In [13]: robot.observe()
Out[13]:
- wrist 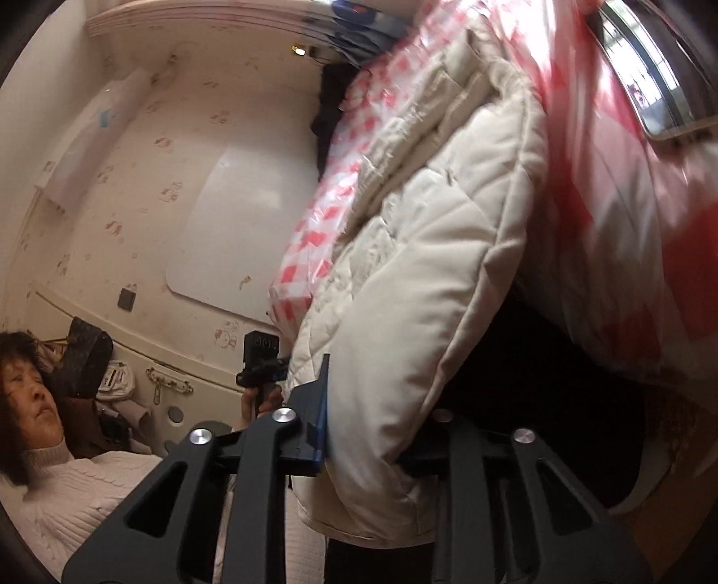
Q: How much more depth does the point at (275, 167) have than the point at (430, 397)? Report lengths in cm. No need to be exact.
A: around 118 centimetres
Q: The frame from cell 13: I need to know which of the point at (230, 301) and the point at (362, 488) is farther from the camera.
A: the point at (230, 301)
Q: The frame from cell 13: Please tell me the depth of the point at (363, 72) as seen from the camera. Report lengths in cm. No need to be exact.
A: around 95 centimetres
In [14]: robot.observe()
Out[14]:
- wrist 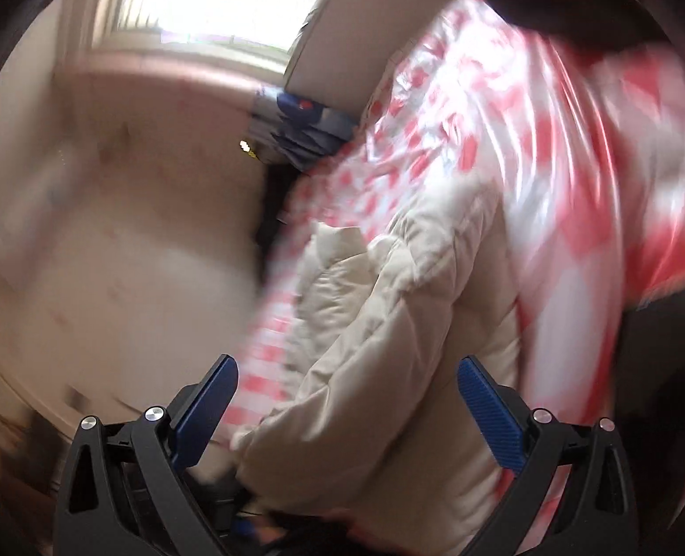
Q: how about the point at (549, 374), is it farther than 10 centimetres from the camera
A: yes
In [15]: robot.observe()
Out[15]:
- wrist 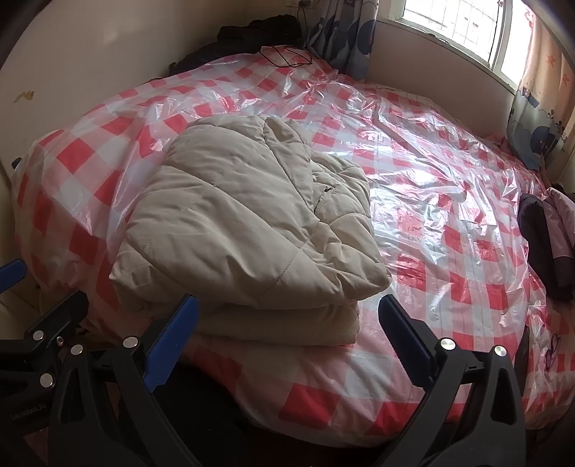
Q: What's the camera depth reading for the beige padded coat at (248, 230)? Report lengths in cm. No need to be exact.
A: around 18 centimetres
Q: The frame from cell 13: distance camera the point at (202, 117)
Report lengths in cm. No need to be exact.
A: around 119 centimetres
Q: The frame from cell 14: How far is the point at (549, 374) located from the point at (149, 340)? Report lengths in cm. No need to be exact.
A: around 134 centimetres
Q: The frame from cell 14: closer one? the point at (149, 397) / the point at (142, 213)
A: the point at (149, 397)
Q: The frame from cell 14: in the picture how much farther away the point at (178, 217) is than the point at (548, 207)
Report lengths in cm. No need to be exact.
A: around 106 centimetres
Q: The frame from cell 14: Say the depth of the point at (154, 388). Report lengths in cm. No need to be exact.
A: around 90 centimetres
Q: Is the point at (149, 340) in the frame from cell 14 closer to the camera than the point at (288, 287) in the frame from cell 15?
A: no
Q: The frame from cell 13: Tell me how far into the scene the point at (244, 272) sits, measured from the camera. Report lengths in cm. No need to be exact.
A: around 116 centimetres
